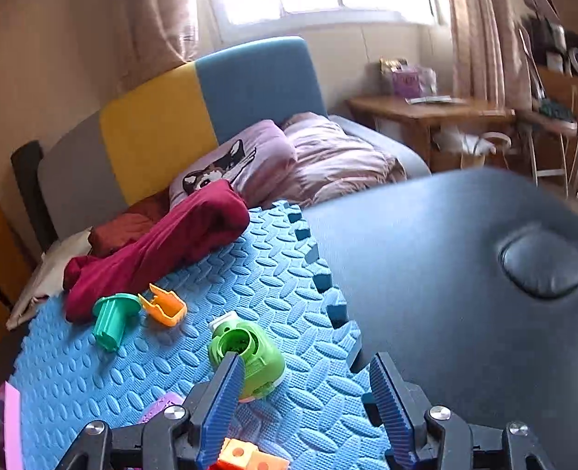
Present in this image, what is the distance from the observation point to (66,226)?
0.865 m

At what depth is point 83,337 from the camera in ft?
0.975

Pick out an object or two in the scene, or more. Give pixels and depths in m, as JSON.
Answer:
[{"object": "dark green spool", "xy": [112, 317], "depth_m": 0.269}, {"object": "blue foam mat", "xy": [313, 421], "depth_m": 0.165}, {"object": "maroon cloth", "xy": [156, 246], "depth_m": 0.334}, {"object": "orange clip", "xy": [163, 306], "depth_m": 0.280}, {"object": "light green toy", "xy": [250, 352], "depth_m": 0.182}]

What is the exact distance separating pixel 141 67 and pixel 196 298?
1.006 m

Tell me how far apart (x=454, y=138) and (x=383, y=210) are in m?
0.705

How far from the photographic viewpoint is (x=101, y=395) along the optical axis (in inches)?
8.44

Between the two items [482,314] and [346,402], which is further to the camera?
[482,314]

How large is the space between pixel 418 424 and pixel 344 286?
8.47 inches

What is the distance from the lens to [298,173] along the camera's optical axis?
21.71 inches

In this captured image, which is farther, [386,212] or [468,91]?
[468,91]

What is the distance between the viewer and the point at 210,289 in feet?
1.018

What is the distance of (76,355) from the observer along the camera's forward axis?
27.1 cm

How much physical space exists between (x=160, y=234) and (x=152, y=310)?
0.370 feet

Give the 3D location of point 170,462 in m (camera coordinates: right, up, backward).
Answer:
(-0.030, -0.052, -0.047)

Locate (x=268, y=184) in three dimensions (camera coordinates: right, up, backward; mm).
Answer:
(-41, 102, -561)

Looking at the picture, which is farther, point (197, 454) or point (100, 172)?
point (100, 172)

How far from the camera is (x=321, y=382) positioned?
191 mm

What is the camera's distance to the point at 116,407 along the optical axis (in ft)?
0.657
